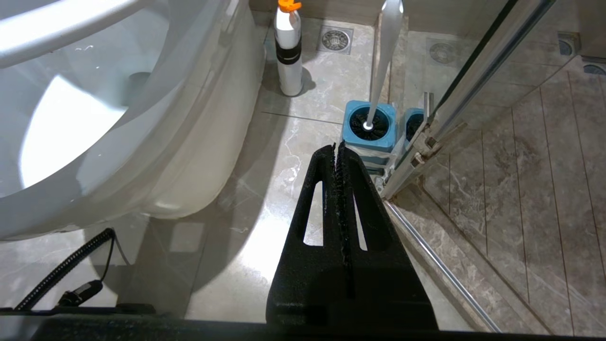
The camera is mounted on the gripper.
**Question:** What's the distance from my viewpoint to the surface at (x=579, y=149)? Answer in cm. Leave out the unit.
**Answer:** 69.0

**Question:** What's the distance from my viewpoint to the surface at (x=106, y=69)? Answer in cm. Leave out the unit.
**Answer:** 54.2

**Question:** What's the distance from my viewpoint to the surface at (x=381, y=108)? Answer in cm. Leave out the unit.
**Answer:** 56.8

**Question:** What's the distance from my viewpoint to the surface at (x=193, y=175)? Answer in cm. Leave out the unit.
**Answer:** 54.3

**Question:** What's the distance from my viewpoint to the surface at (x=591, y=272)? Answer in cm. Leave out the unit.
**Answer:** 60.2

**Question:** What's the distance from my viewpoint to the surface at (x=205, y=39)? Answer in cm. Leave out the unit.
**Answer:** 36.1

